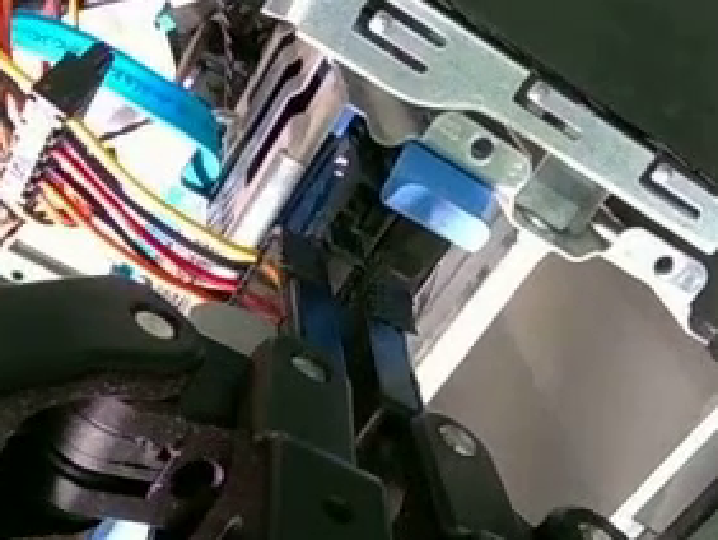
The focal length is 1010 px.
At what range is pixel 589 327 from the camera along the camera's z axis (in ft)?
0.84

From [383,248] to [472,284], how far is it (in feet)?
0.06

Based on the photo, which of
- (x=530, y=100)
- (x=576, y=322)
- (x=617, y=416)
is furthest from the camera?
(x=576, y=322)

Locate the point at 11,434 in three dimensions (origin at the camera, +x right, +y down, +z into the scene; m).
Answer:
(-0.033, 0.016, 0.093)

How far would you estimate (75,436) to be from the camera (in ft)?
0.34

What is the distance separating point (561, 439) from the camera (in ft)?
0.79

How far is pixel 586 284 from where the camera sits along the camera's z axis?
0.27 metres

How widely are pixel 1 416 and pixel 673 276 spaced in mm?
113

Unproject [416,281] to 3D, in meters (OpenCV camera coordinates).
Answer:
(0.009, 0.002, 0.168)

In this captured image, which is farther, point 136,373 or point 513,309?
point 513,309

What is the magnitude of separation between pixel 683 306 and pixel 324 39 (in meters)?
0.08

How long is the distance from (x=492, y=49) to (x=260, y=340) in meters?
0.05

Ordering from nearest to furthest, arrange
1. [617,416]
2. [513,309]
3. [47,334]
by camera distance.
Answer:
[47,334]
[617,416]
[513,309]

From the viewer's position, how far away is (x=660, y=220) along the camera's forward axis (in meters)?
0.15

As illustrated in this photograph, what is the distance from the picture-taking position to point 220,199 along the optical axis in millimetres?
213

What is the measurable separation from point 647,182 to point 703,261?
2.4 centimetres

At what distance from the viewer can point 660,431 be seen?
185 millimetres

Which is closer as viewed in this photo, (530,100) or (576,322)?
(530,100)

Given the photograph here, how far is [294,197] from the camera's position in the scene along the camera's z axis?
168 millimetres

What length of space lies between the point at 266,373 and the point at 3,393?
0.113ft

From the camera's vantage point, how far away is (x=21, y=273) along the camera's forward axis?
0.32 metres

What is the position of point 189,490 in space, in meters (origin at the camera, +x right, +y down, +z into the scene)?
(-0.019, 0.025, 0.110)
